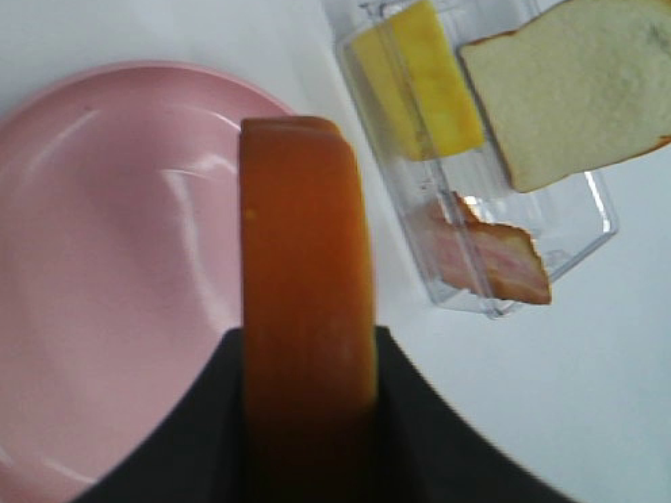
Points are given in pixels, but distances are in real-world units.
| range the point at (x=388, y=340) to the point at (x=494, y=181) | 36.5 centimeters |
| the point at (x=487, y=200) distance from viewpoint | 45.4 centimeters |
| the point at (x=560, y=98) camera depth | 41.0 centimeters |
